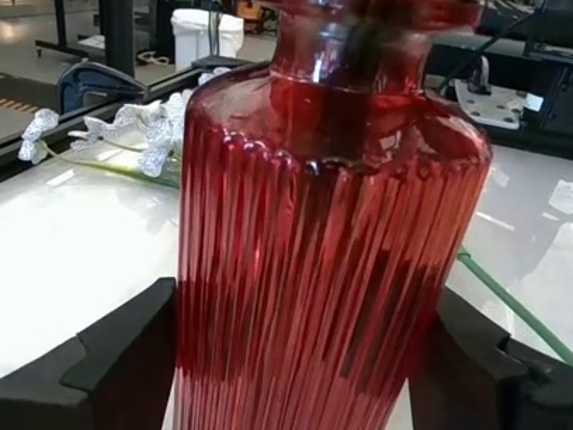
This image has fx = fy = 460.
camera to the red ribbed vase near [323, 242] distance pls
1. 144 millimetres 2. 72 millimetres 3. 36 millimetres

2

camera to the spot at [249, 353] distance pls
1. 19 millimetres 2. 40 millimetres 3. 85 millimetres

3

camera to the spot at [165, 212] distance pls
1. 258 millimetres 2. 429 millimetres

1

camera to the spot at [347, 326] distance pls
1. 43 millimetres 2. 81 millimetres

2

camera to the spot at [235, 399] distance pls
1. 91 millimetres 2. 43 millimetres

1

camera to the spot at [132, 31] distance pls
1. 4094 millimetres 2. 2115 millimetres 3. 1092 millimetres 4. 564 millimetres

2

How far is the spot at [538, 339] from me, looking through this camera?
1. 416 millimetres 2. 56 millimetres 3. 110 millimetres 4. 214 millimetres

4

